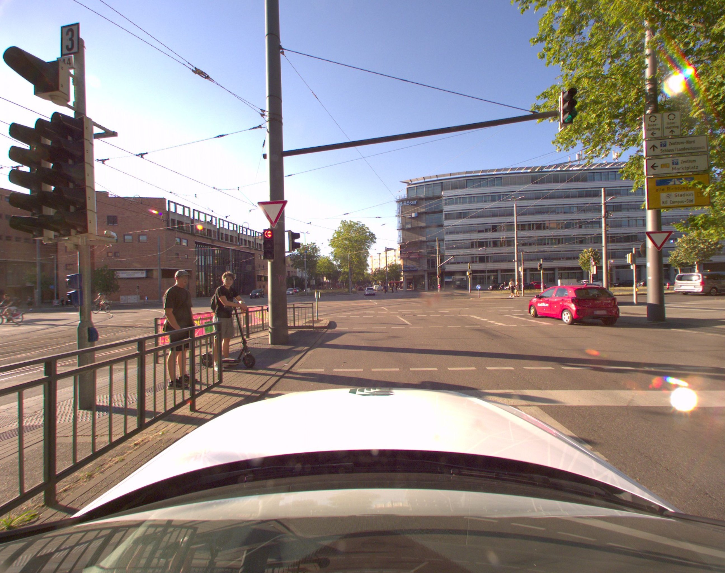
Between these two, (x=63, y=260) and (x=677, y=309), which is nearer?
(x=677, y=309)

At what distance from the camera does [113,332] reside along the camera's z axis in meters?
11.4

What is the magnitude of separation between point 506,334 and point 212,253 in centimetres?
7013

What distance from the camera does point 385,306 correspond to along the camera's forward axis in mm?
20762

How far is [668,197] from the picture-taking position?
393 inches

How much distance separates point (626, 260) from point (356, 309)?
17114 millimetres

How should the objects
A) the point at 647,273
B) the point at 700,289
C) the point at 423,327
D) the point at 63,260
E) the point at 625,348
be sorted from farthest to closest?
the point at 647,273 → the point at 63,260 → the point at 700,289 → the point at 423,327 → the point at 625,348

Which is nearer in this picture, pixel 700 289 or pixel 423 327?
pixel 423 327

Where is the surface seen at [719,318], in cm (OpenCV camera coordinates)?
(1266, 119, 976)

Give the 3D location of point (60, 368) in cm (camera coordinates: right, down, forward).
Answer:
(-671, 180, 593)

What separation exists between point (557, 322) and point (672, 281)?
2148cm

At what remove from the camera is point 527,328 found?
9300mm

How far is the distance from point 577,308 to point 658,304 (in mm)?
11496

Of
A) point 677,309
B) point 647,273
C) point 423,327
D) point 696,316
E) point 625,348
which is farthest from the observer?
point 647,273

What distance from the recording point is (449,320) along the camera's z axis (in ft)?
38.4

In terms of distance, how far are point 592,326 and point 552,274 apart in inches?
2322

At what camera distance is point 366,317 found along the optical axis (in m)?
13.8

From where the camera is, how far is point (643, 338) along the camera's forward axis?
734 centimetres

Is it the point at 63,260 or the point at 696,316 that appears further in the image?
the point at 63,260

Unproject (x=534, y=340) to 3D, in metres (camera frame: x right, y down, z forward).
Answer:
(4.56, 1.51, 7.41)

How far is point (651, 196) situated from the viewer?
1008 centimetres

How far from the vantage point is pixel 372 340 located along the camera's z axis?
25.4 ft

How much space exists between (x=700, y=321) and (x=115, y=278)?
78764mm
